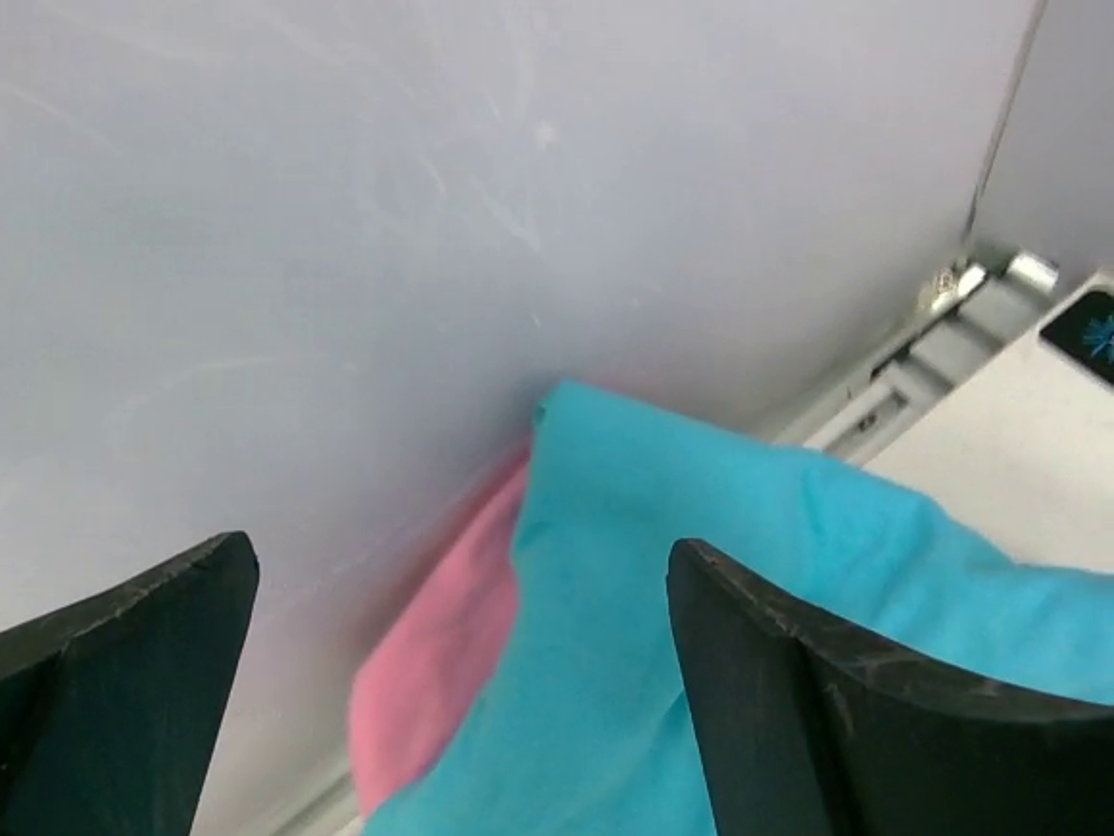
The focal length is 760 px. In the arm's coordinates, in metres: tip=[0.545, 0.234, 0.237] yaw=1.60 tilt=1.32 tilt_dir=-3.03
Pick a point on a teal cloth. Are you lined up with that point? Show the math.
Teal cloth: at (561, 811)
Going straight down, the gripper lands at: (576, 650)
Offset right in the picture ≈ -0.009 m
Offset up in the picture ≈ -0.048 m
Picture right, in the arm's axes = (cos(yaw), sin(yaw)) = (cos(1.60), sin(1.60)) = (-0.029, 1.000)
Picture up, in the arm's axes = (-sin(yaw), cos(yaw)) = (-1.000, -0.029)
Move = offset right · picture right + offset up · picture up = -0.009 · (-0.029, 1.000) + (-0.048) · (-1.000, -0.029) = (0.048, -0.008) m
Target = tip + move = (0.545, 0.234) + (0.048, -0.008) = (0.593, 0.226) m
Distance to move = √(0.048² + (-0.008)²) = 0.049 m
Lined up (within 0.02 m)? 0.049 ≥ 0.02, so no
